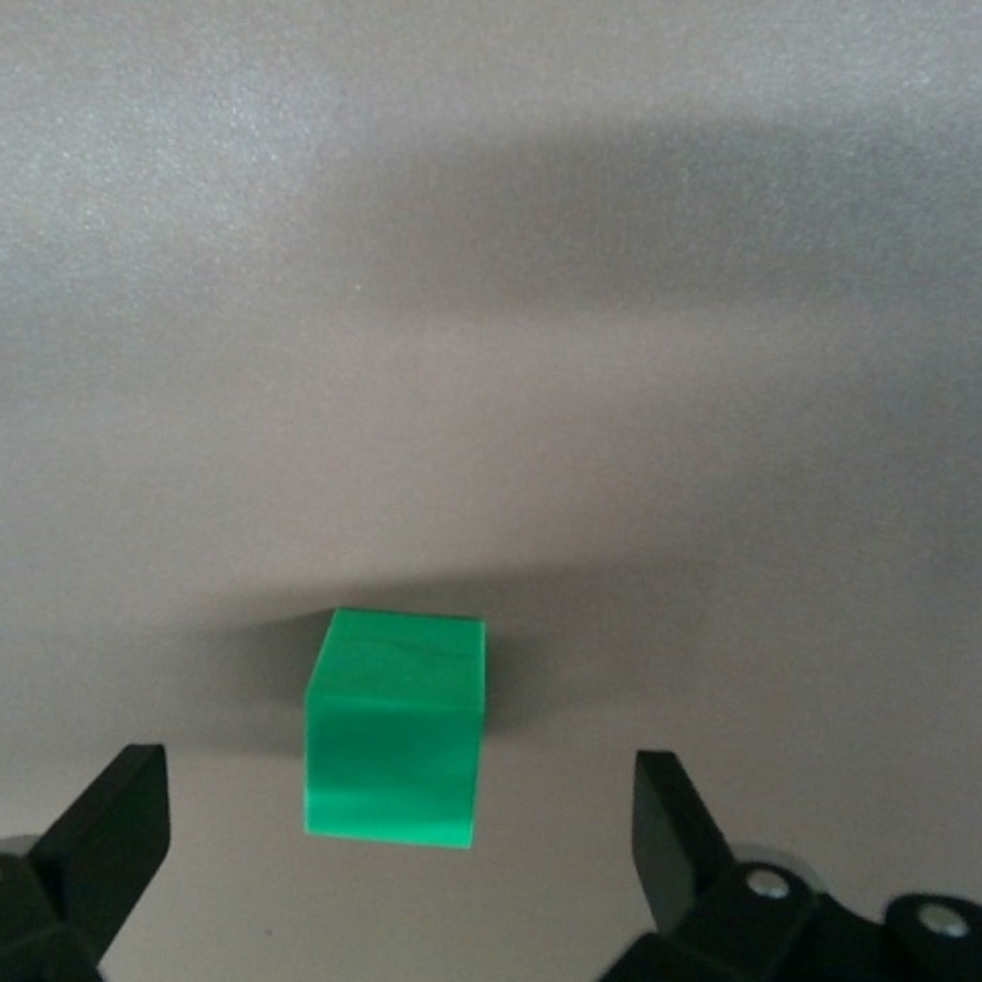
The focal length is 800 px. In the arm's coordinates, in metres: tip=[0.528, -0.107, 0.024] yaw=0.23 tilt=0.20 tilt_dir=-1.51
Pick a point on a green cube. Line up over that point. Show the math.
Green cube: pixel (395, 725)
Going straight down, the gripper lands at: (402, 799)
Gap right in the image: about 0.001 m
Gap up in the image: about 0.025 m
Image right, in the arm's axes = (cos(yaw), sin(yaw)) = (cos(0.23), sin(0.23)) = (0.974, 0.228)
Image up, in the arm's axes = (-sin(yaw), cos(yaw)) = (-0.228, 0.974)
Move = gap right * image right + gap up * image up = 0.001 * (0.974, 0.228) + 0.025 * (-0.228, 0.974) = (-0.005, 0.025) m
Target = tip + move = (0.528, -0.107) + (-0.005, 0.025) = (0.523, -0.082) m
Distance to move = sqrt((-0.005)^2 + 0.025^2) = 0.025 m
Lined up already (within 0.02 m)? 0.025 >= 0.02, so no
